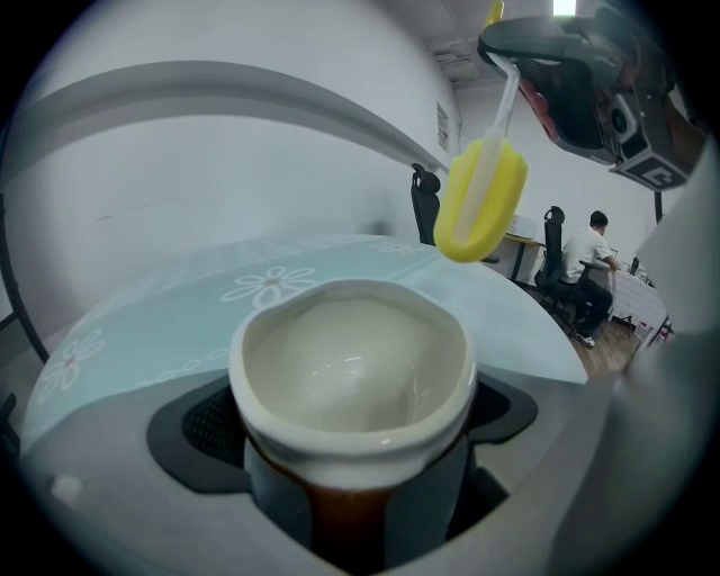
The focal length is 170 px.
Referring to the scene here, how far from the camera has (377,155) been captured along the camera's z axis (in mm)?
1142

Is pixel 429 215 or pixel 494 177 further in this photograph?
pixel 429 215

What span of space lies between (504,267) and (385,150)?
2.395 m

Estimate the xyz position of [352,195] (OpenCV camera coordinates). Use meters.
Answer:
(-0.054, -0.603, 1.079)

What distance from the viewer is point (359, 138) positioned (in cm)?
96.9

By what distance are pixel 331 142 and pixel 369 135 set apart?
1.307 feet

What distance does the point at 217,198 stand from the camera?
0.530 meters

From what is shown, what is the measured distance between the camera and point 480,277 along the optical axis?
0.309 m

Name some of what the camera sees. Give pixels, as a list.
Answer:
- empty cup (351,370)
- seated person (591,253)

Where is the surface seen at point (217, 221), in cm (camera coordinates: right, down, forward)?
(-59.5, -26.0, 55.9)

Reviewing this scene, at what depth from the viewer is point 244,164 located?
561 mm

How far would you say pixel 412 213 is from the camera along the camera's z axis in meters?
1.746

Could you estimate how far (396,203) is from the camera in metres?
1.484

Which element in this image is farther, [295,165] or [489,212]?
[295,165]

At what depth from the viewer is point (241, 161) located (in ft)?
1.788

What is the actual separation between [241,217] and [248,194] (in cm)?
11.0

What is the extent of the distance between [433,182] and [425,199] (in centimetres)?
19.5

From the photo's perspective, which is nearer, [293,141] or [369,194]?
[293,141]
